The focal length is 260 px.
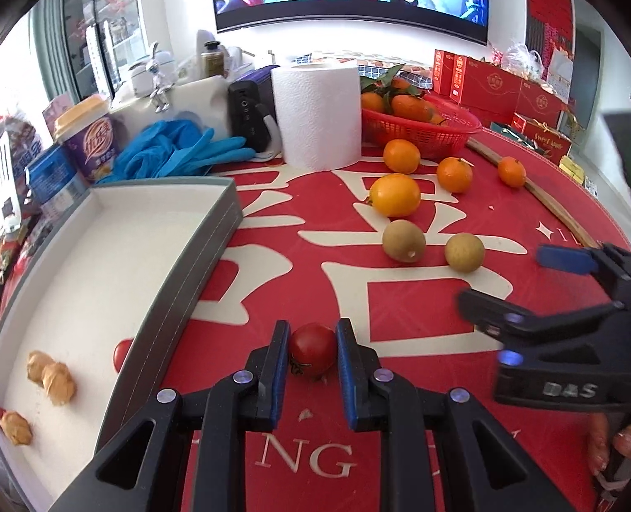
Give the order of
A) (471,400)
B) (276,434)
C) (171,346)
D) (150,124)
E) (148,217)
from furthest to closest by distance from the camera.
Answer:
(150,124) → (148,217) → (171,346) → (276,434) → (471,400)

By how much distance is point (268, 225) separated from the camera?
0.608ft

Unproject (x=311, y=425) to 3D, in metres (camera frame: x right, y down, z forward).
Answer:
(-0.002, 0.077, 0.098)

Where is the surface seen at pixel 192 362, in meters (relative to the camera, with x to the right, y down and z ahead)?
(-0.066, 0.057, 0.118)

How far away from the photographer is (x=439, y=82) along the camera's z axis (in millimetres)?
1108

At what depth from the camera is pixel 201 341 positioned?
126mm

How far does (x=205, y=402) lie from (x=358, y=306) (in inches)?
3.73

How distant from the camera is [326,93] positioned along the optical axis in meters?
0.18

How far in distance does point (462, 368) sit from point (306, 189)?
0.590 ft

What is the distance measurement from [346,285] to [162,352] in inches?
4.37

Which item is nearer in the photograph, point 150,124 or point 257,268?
point 257,268

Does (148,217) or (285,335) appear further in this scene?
(148,217)

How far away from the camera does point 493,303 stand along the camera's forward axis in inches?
4.01

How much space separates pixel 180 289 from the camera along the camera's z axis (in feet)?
0.40

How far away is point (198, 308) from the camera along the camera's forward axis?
0.14 m

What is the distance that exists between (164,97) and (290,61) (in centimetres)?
158.1

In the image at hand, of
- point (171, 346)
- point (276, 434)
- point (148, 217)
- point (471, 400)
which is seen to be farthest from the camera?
point (148, 217)

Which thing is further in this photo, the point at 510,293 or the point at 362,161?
the point at 362,161

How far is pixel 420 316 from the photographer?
13.2cm

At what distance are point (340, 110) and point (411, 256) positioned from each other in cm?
13.9

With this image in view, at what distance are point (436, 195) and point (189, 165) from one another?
0.773ft

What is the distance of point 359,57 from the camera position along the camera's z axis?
1.19 meters

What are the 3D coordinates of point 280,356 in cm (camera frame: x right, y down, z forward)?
(-1.3, 3.8, 9.0)
